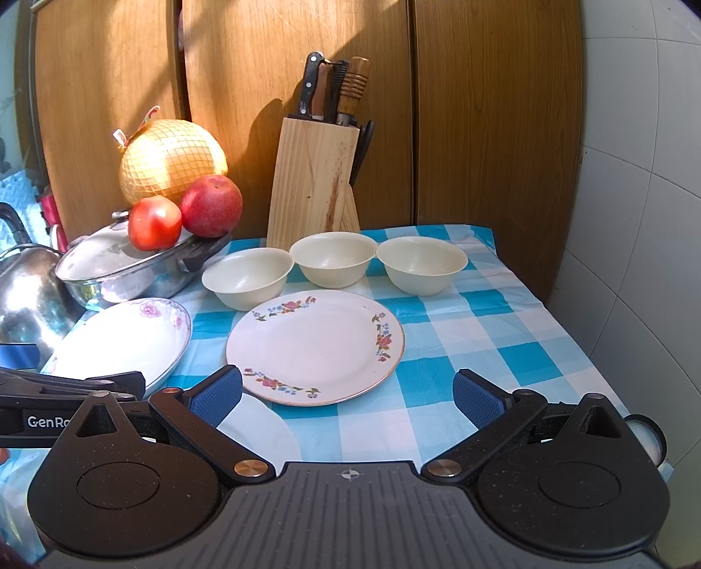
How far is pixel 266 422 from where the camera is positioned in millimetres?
226

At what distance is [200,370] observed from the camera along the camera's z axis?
0.970 feet

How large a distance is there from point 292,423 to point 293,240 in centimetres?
31.6

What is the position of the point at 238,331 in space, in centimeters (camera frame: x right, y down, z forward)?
(-11.4, 3.7, 32.4)

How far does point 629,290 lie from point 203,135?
752mm

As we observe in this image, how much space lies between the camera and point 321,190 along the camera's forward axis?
45.9 centimetres

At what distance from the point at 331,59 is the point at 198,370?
47.5 centimetres

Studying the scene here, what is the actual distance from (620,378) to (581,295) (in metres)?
0.207

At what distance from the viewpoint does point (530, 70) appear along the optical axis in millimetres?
417

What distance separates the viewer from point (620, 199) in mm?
430

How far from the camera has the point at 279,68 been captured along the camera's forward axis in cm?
41.2

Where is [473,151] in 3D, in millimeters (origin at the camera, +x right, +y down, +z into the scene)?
(219, -255, 508)

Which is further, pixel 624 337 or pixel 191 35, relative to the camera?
pixel 624 337

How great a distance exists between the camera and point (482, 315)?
0.358m

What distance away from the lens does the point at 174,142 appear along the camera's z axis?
1.145 ft

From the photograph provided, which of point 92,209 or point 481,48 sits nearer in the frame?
point 481,48

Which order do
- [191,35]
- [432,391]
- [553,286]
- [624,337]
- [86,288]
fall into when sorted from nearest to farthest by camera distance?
[432,391]
[86,288]
[191,35]
[624,337]
[553,286]

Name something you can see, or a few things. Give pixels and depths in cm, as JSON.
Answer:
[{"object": "rimmed plate", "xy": [316, 345], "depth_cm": 31.9}]
